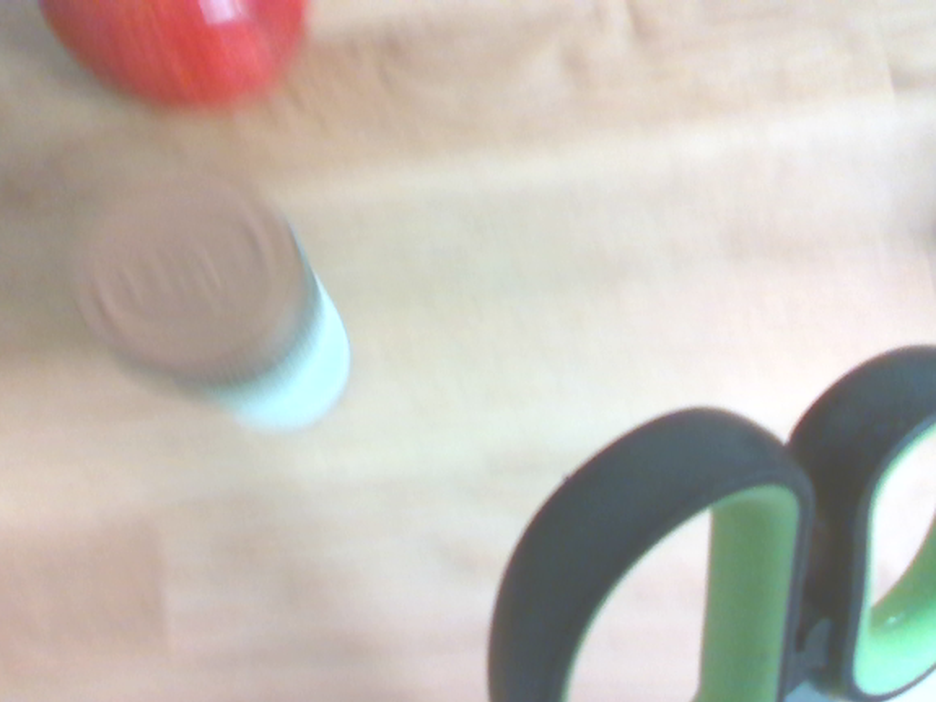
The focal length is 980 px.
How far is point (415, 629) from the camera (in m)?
0.298
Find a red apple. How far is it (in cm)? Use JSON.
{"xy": [181, 52], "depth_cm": 28.3}
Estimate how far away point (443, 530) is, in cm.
30.2
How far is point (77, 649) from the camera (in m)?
0.300
